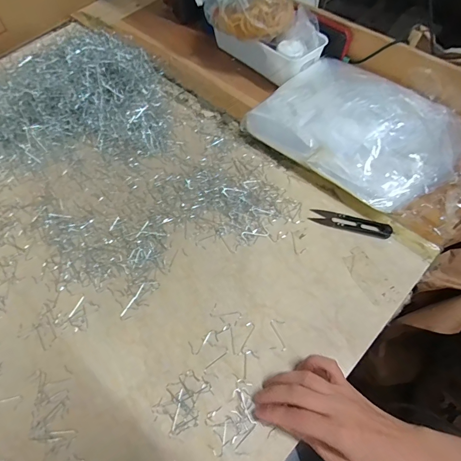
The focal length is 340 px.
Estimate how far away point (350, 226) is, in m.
0.456
